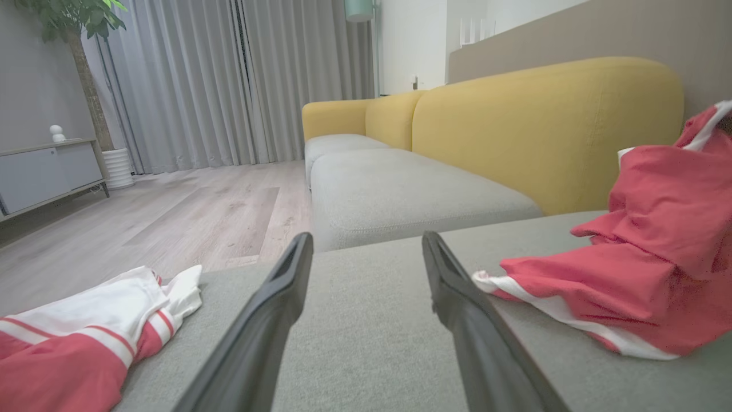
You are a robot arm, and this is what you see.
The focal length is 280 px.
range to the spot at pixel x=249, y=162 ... 136.4 inches
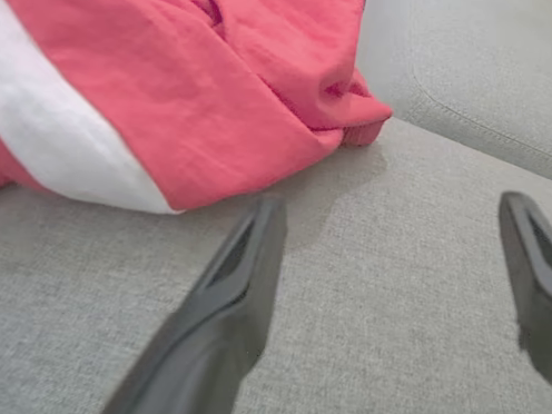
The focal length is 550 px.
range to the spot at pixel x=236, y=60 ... 9.5 inches
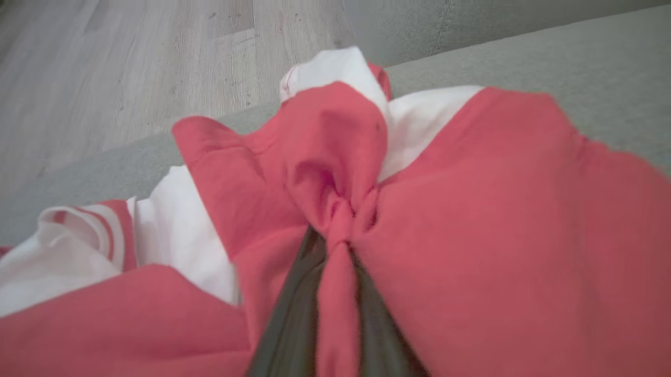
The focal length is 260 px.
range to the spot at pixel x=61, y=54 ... 34.7 inches
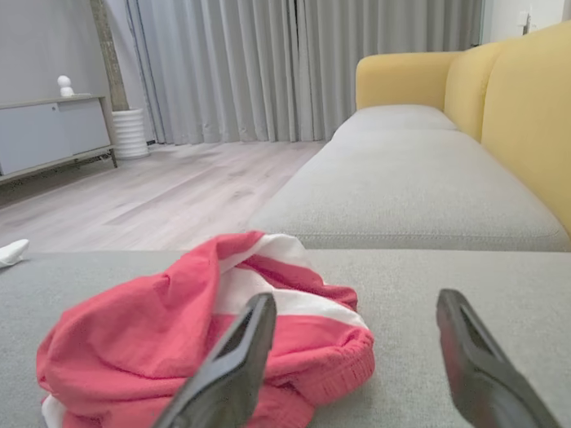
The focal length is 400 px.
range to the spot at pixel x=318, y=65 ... 142.8 inches
